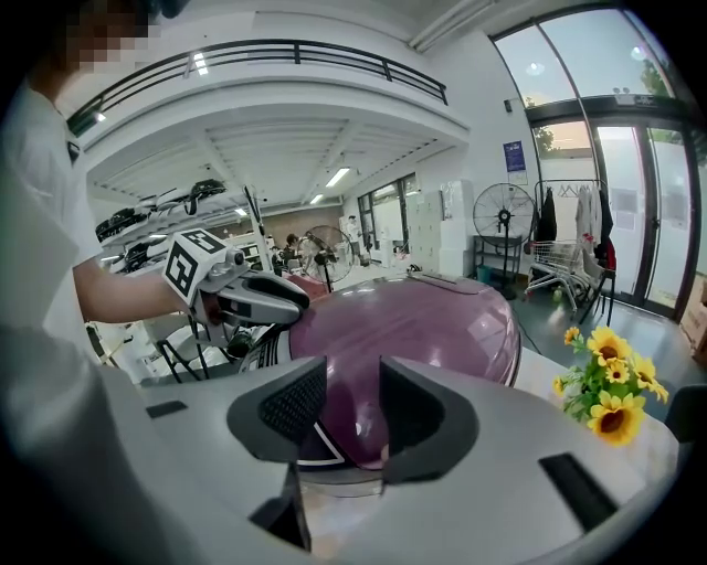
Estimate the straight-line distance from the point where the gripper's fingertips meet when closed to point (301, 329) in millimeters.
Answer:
90

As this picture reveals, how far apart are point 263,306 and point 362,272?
4927mm

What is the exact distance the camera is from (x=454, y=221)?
2.52 m

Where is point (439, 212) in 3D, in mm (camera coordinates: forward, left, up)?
(2783, -1563, 1205)

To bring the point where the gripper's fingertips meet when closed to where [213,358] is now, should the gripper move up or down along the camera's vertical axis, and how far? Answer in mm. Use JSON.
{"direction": "down", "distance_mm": 894}

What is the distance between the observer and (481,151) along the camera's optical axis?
78.85 inches

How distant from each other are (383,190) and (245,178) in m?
3.80

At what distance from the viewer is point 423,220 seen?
123.67 inches

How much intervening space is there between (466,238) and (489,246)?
470mm

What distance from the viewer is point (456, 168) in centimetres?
252.4

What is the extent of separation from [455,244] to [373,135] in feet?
7.78

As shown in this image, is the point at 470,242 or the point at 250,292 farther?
the point at 470,242

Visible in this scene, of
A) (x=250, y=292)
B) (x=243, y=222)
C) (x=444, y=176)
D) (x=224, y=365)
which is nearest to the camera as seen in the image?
(x=250, y=292)

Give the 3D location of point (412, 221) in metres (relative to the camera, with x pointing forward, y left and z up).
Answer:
(3.418, -1.263, 1.225)

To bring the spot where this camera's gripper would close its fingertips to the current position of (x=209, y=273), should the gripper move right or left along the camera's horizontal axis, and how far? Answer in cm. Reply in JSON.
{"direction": "left", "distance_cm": 18.0}

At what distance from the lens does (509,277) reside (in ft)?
6.34

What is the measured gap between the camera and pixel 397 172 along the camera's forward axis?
3.89 meters

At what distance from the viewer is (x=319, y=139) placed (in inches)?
90.44

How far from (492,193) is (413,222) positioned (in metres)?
1.62

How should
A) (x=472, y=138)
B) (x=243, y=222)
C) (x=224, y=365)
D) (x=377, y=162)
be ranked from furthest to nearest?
(x=243, y=222), (x=377, y=162), (x=472, y=138), (x=224, y=365)

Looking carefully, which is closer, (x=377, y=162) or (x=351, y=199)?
(x=377, y=162)

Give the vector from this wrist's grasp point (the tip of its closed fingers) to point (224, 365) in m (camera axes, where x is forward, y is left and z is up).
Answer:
(1.289, 1.363, -0.883)

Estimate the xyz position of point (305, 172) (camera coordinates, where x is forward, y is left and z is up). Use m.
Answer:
(3.680, 1.209, 2.612)

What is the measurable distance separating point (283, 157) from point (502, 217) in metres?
3.67

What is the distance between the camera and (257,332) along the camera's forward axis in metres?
1.79

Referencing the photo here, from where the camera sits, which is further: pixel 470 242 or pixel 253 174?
pixel 253 174

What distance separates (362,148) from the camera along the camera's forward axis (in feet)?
9.45
